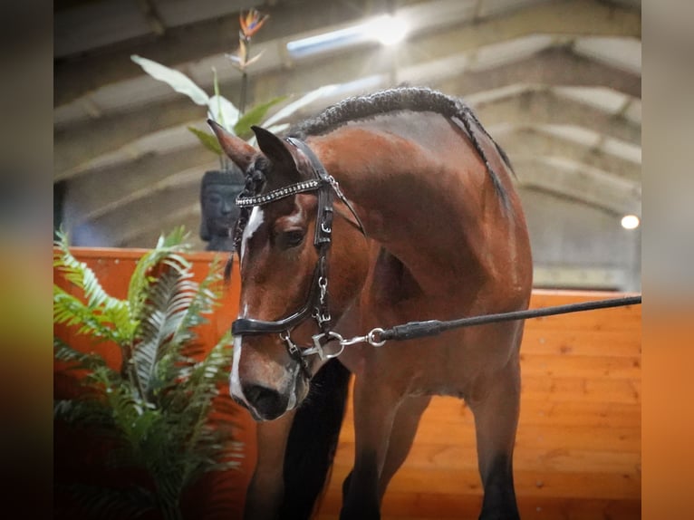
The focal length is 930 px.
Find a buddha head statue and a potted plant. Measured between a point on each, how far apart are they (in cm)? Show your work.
Buddha head statue: pixel (219, 207), depth ≈ 326.8 cm
Potted plant: pixel (233, 123), depth ≈ 326.7 cm
Offset in the image plane ≈ 29.6 cm
Depth offset = 326.8 − 326.7 = 0.1 cm
Distance = √(offset in the image plane² + depth offset²) = √(29.6² + 0.1²) = 29.6 cm
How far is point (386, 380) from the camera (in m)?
3.14
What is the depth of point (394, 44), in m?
3.26
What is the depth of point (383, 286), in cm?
305.8
